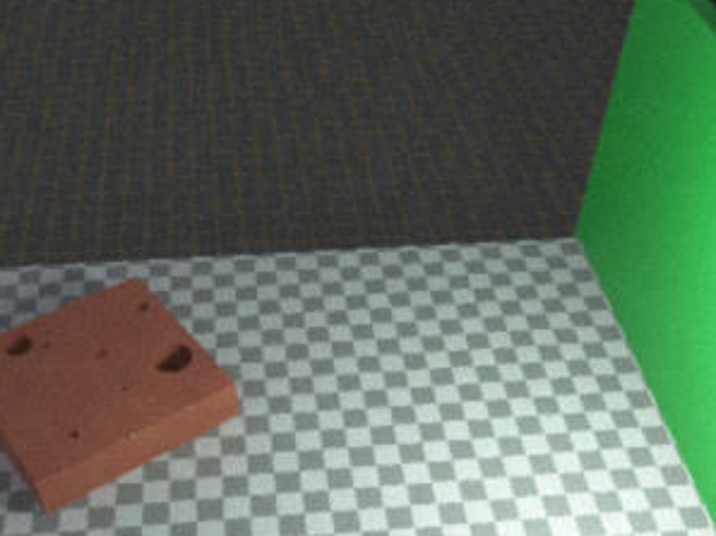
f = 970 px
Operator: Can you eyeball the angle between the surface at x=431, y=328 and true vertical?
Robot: ~90°
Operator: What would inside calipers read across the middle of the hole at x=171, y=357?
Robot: ~4.2 centimeters
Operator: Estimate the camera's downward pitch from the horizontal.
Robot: ~40°
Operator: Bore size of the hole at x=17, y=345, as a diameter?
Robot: ~3.0 centimeters
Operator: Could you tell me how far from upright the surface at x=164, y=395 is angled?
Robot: ~90°
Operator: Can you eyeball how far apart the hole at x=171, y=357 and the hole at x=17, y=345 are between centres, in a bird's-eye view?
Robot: ~15.6 centimeters
